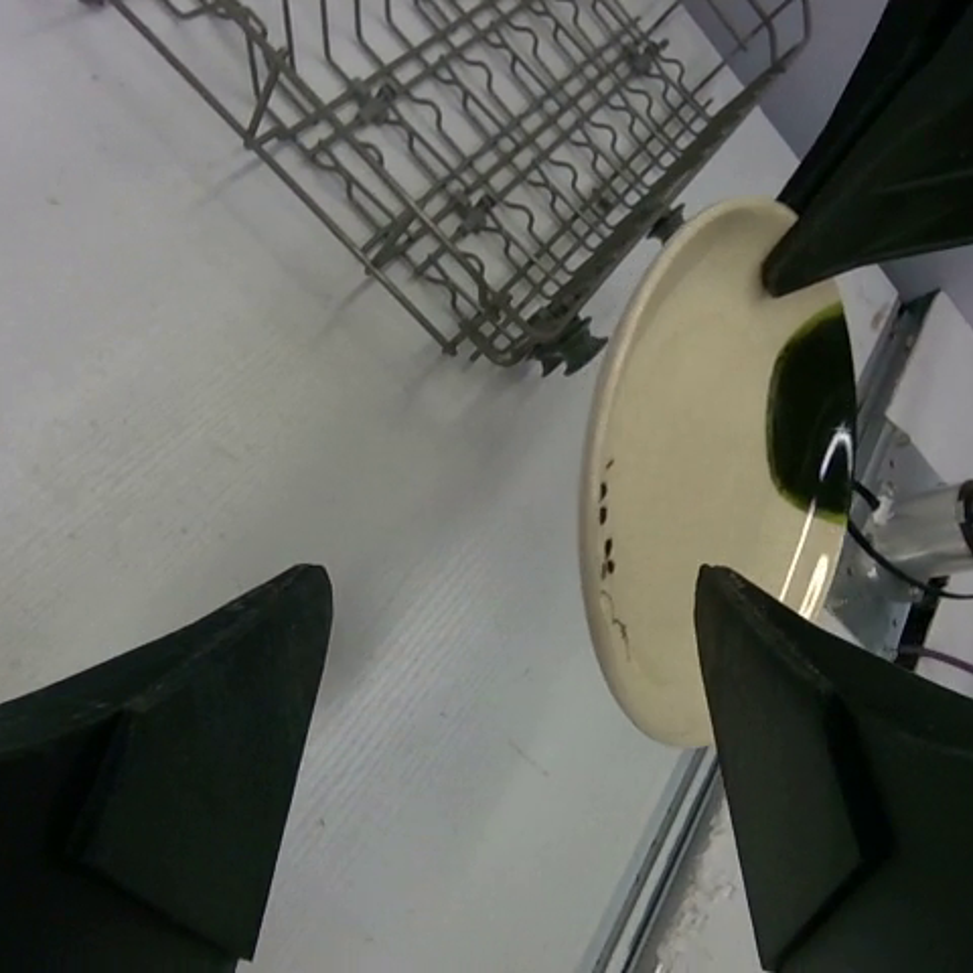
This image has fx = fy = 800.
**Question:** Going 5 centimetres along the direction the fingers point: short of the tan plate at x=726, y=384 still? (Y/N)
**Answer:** Y

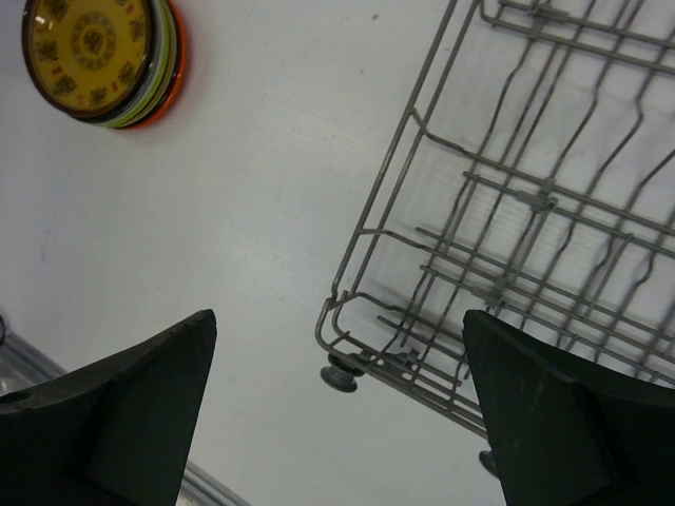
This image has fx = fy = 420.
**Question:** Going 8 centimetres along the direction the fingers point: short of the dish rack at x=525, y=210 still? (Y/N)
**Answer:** Y

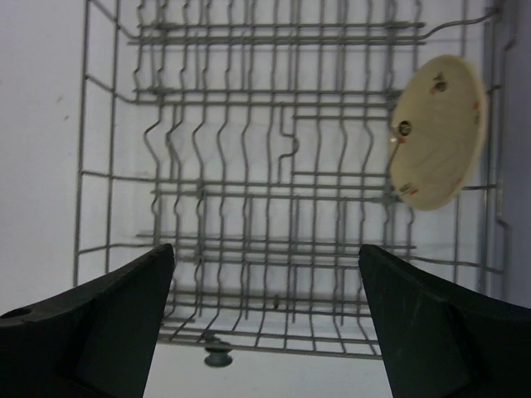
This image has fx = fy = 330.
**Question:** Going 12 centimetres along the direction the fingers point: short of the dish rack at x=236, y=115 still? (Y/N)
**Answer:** Y

